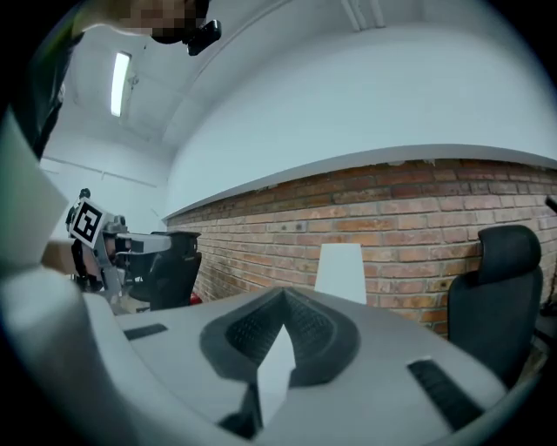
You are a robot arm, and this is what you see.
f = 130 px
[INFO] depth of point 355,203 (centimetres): 50.6
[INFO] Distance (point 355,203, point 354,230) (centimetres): 11.4
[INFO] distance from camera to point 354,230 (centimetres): 49.4
